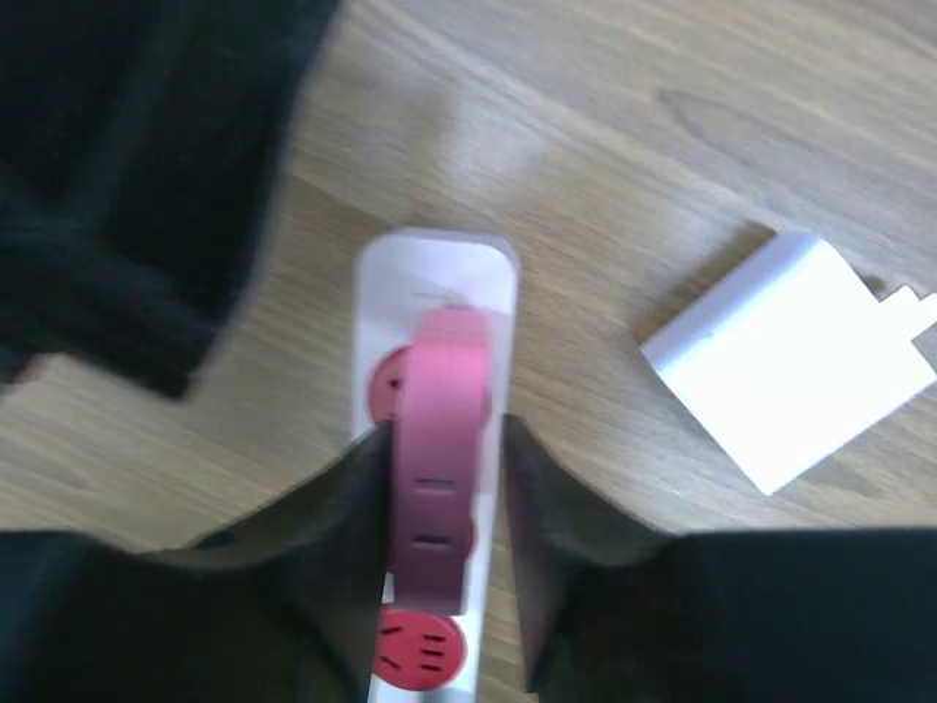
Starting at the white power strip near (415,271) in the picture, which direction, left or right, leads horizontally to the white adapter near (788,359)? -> right
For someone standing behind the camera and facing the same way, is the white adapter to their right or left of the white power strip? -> right
